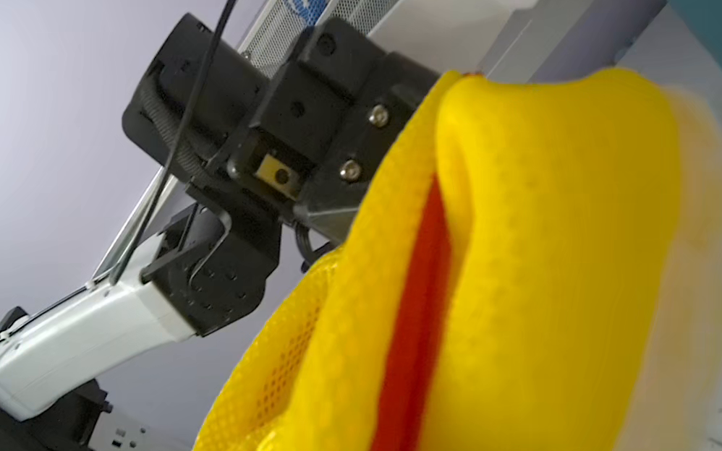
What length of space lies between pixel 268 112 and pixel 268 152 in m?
0.015

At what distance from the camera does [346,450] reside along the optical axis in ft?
0.226

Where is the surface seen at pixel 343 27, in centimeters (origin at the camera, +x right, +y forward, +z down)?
(-0.8, 18.4, -6.9)

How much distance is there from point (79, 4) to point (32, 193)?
24.9 cm

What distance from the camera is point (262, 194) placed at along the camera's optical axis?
194 mm

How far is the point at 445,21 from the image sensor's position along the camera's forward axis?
0.210 meters

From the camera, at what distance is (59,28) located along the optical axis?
0.543m

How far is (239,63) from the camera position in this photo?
246mm

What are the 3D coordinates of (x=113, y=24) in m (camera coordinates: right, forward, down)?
(-0.309, 0.556, -0.236)

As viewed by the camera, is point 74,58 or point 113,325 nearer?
point 113,325

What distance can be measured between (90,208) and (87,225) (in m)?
0.025

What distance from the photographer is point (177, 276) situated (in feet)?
0.907

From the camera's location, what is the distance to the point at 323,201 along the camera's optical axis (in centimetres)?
18.0

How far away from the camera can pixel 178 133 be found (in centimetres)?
24.0

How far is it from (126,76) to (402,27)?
498 mm

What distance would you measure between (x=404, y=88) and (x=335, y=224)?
0.166ft

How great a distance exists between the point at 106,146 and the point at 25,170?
0.396ft

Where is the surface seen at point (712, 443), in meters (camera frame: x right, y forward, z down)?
(0.238, 0.403, 0.143)

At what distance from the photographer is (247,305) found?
0.935ft
